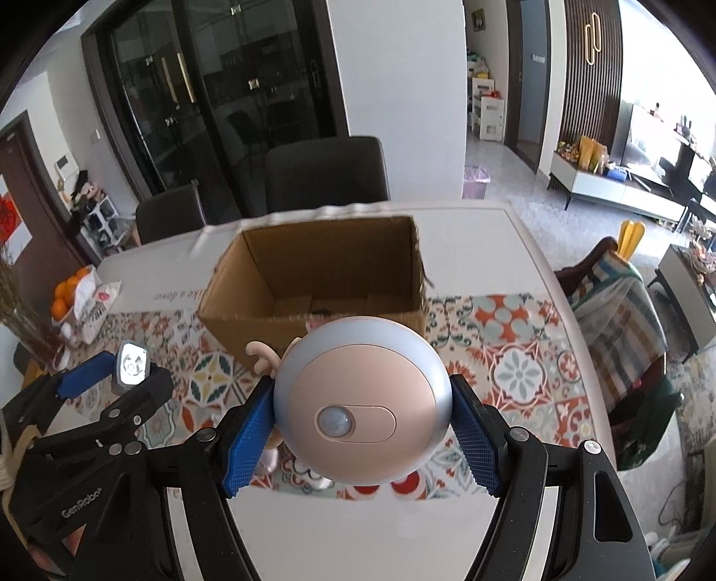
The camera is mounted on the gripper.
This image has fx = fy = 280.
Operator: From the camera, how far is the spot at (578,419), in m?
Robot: 0.263
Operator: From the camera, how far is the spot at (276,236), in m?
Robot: 0.341
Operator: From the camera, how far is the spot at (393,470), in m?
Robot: 0.088
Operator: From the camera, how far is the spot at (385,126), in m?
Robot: 1.147
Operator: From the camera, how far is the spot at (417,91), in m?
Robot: 0.985
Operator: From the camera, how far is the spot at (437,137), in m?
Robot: 1.175
